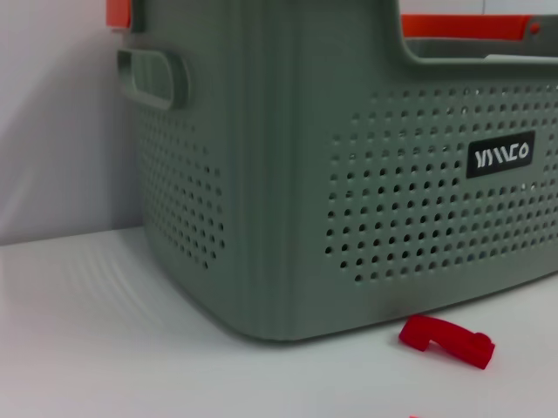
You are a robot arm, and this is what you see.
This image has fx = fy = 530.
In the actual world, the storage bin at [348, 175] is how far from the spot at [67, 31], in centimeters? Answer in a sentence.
Measured in 3D, the distance from the storage bin at [348, 175] to the spot at [67, 31] is 28.7 centimeters.
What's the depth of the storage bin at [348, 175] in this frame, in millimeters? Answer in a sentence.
The distance from the camera to the storage bin at [348, 175] is 278 millimeters.
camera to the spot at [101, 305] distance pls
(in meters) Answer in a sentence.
Looking through the camera, the spot at [101, 305] is about 0.352 meters away.
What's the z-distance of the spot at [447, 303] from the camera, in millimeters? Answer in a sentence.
Seen from the camera, the spot at [447, 303] lies at a depth of 341 millimeters.
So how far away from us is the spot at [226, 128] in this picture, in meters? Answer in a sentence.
Along the camera's viewing axis, the spot at [226, 128] is 0.269 meters out.
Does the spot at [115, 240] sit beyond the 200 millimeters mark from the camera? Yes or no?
yes
